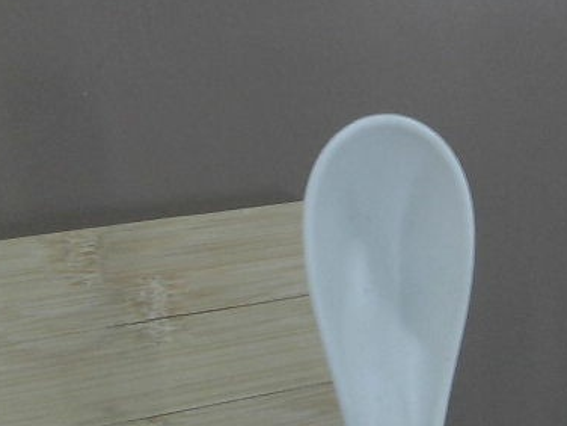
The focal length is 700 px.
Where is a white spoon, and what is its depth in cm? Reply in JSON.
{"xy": [386, 192], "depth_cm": 19.0}
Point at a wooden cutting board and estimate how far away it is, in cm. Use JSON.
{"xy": [125, 373], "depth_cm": 22.9}
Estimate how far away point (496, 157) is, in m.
0.290
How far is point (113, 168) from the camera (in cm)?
25.6
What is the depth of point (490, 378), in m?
0.270
